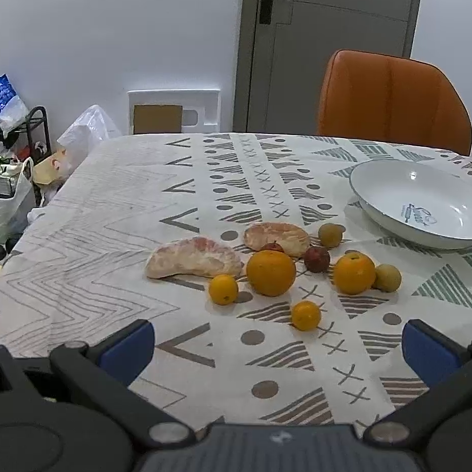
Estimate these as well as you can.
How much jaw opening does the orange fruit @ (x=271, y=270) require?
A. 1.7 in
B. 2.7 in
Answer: A. 1.7 in
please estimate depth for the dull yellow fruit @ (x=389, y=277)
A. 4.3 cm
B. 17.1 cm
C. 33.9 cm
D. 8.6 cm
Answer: C. 33.9 cm
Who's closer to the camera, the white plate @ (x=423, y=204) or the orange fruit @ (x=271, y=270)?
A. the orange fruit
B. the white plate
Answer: A. the orange fruit
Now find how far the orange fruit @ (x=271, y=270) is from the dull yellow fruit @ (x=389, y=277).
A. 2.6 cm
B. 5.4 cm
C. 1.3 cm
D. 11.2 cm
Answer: D. 11.2 cm
